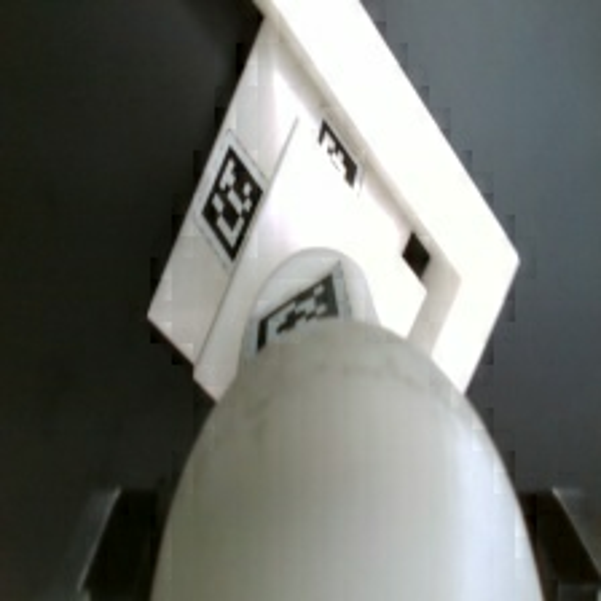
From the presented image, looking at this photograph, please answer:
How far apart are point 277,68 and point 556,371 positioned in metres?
0.179

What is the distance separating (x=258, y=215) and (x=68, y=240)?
0.264ft

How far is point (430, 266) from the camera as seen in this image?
0.197 m

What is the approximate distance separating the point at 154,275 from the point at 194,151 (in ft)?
0.114

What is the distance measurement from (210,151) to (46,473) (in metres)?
0.107

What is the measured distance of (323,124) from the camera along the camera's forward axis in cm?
17.6

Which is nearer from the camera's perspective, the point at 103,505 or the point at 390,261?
the point at 103,505

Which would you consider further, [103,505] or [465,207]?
[465,207]

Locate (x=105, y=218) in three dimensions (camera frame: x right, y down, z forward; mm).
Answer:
(-82, -18, 176)

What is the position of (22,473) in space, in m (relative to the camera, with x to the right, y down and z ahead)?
(-0.122, 0.043, 0.184)

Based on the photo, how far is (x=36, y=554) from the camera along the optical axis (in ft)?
0.622

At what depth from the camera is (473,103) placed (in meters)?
0.202

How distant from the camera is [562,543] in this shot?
0.275 ft

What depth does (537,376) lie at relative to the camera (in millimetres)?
233

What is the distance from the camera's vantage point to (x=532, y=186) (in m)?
0.215

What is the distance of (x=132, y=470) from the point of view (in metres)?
0.193

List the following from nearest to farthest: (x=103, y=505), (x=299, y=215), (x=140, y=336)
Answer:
1. (x=103, y=505)
2. (x=299, y=215)
3. (x=140, y=336)

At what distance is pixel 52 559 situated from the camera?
0.628 ft

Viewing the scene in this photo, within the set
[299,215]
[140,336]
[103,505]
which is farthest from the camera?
[140,336]

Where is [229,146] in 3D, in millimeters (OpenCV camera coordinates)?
(-31, -34, 172)

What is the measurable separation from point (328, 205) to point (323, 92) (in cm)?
2.7

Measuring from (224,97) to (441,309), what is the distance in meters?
0.107
